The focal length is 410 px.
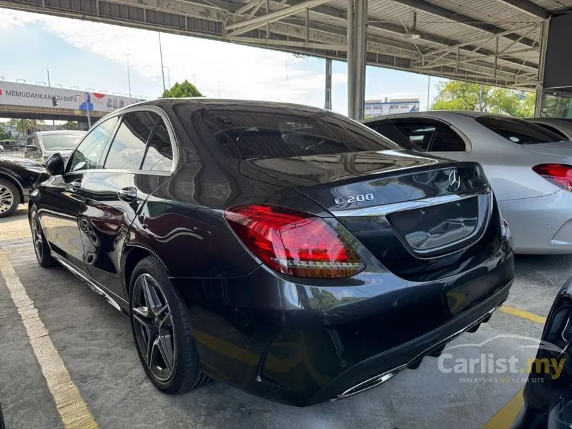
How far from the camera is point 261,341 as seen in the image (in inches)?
58.8

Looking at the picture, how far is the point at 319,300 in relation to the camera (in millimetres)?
1440

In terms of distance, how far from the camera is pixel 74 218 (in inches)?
119

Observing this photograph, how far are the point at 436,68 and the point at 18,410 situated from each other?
2701cm

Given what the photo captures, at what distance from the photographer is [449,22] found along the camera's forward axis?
50.6 ft

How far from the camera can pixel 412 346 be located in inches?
62.7

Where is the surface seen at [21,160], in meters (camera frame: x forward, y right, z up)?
(7.78, -4.97, 1.01)

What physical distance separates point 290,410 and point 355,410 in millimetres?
319

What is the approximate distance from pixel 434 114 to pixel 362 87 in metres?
8.09

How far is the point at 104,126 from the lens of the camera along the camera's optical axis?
3131mm

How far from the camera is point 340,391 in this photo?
150cm

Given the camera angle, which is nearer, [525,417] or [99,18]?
[525,417]

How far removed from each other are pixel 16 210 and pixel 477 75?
30336 mm

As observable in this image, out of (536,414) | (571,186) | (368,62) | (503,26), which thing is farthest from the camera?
(368,62)

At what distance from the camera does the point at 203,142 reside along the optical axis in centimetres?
205

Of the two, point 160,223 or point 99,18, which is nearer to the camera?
point 160,223

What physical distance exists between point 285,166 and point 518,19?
17.6m

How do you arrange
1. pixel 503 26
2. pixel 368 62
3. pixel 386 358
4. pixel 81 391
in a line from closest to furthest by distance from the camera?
1. pixel 386 358
2. pixel 81 391
3. pixel 503 26
4. pixel 368 62

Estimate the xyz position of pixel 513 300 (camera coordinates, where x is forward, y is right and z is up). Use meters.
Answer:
(3.31, 1.82, -0.69)

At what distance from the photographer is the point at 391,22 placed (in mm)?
14930

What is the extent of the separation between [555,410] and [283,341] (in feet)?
2.65

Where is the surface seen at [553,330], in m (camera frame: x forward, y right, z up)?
(1.30, 0.84, -0.37)

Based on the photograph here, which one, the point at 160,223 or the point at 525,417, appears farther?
the point at 160,223
